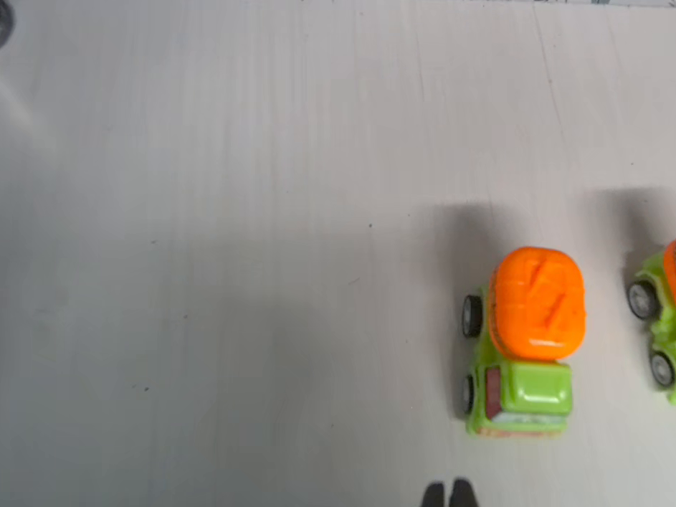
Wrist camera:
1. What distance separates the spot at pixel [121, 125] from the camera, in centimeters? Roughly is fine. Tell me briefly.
Measured from the camera, the spot at pixel [121, 125] is 18 centimeters away.
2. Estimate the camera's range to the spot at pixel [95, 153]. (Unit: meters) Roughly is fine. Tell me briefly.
Looking through the camera, the spot at pixel [95, 153] is about 0.18 meters away.
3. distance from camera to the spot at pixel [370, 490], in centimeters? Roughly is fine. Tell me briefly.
In camera coordinates, the spot at pixel [370, 490] has a depth of 14 centimeters.
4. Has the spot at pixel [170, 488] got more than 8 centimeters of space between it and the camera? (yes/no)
Yes
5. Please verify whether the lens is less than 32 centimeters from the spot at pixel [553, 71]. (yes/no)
Yes
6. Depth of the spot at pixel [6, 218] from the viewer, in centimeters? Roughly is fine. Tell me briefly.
Along the camera's viewing axis, the spot at pixel [6, 218] is 17 centimeters out.
